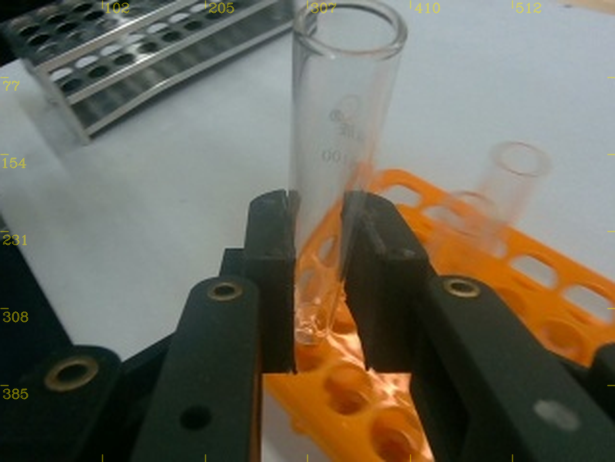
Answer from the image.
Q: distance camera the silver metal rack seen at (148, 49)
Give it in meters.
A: 0.345 m
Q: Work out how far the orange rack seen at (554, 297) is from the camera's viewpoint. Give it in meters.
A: 0.170 m
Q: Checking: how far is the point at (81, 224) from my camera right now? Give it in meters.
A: 0.289 m
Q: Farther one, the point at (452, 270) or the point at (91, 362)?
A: the point at (452, 270)
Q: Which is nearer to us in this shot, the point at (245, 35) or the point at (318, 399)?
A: the point at (318, 399)
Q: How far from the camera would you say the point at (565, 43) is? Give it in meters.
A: 0.363 m
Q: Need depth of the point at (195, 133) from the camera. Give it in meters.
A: 0.338 m
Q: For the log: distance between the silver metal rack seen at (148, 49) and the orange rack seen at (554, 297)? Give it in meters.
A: 0.342 m
